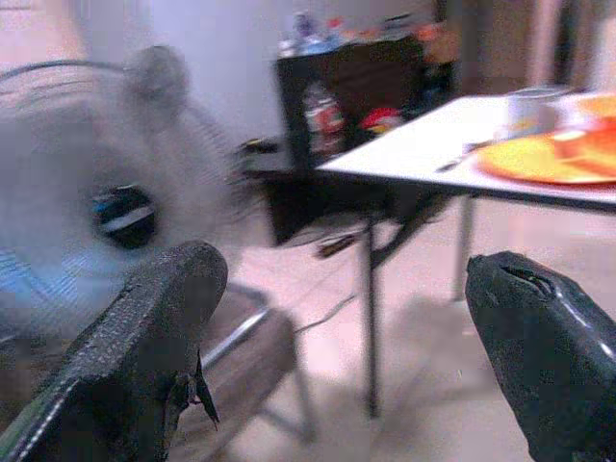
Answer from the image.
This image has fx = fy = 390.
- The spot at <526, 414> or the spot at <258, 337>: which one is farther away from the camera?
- the spot at <258, 337>
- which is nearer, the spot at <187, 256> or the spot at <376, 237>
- the spot at <187, 256>
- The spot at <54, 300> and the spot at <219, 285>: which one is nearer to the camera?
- the spot at <219, 285>
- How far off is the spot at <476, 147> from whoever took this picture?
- 65.8 cm
